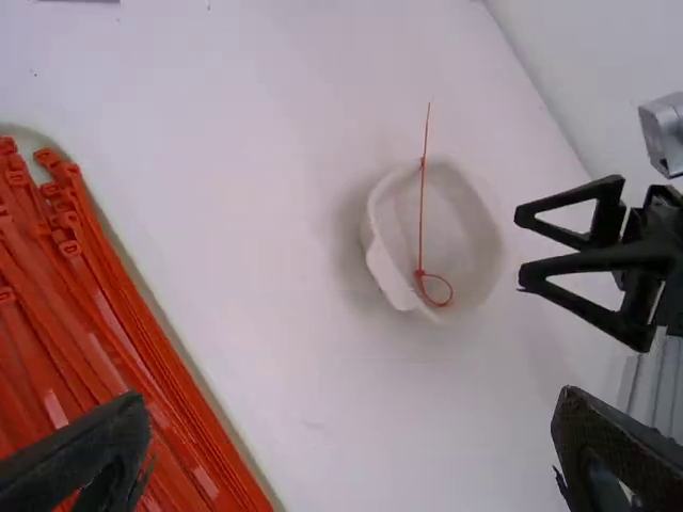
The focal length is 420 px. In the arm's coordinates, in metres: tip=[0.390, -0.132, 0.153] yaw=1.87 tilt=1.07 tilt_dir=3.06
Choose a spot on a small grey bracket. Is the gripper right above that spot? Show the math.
Small grey bracket: at (660, 114)
Going straight down, the gripper lands at: (168, 454)
Error right in the image ≈ 0.187 m
Error up in the image ≈ 0.171 m
Image right, in the arm's axes = (cos(yaw), sin(yaw)) = (cos(1.87), sin(1.87)) = (-0.295, 0.956)
Image up, in the arm's axes = (-sin(yaw), cos(yaw)) = (-0.956, -0.295)
Move = error right · image right + error up · image up = 0.187 · (-0.295, 0.956) + 0.171 · (-0.956, -0.295) = (-0.219, 0.128) m
New position = tip + move = (0.390, -0.132) + (-0.219, 0.128) = (0.171, -0.004) m
Length of the move = √((-0.219)² + 0.128²) = 0.254 m
Lined up (within 0.02 m)? 0.254 ≥ 0.02, so no
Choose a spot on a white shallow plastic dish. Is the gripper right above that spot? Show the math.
White shallow plastic dish: at (463, 240)
Going straight down, the gripper lands at: (168, 454)
Error right in the image ≈ 0.279 m
Error up in the image ≈ 0.230 m
Image right, in the arm's axes = (cos(yaw), sin(yaw)) = (cos(1.87), sin(1.87)) = (-0.295, 0.956)
Image up, in the arm's axes = (-sin(yaw), cos(yaw)) = (-0.956, -0.295)
Move = error right · image right + error up · image up = 0.279 · (-0.295, 0.956) + 0.230 · (-0.956, -0.295) = (-0.302, 0.199) m
New position = tip + move = (0.390, -0.132) + (-0.302, 0.199) = (0.088, 0.067) m
Length of the move = √((-0.302)² + 0.199²) = 0.362 m
Lined up (within 0.02 m)? 0.362 ≥ 0.02, so no
